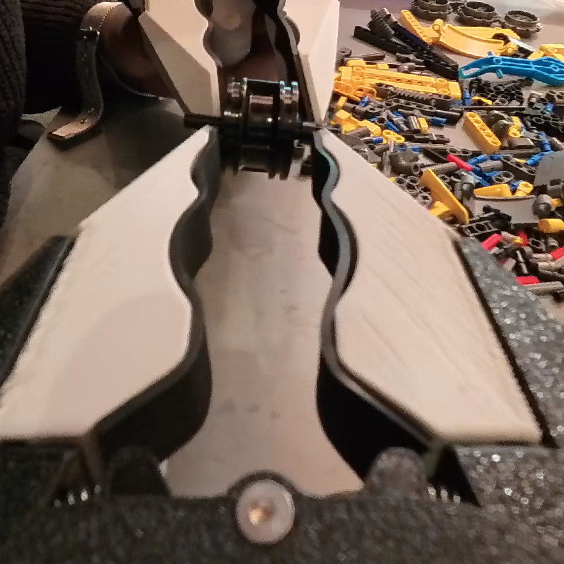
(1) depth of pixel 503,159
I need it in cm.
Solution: 31.0 centimetres
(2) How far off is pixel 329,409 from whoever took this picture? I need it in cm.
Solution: 8.3 centimetres
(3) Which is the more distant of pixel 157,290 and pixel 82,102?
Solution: pixel 82,102
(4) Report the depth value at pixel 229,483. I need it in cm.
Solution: 18.9 centimetres
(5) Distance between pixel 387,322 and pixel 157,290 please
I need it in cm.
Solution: 3.6 centimetres
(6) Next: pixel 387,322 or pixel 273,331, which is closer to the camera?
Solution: pixel 387,322
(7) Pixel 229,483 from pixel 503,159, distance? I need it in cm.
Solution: 24.1 centimetres
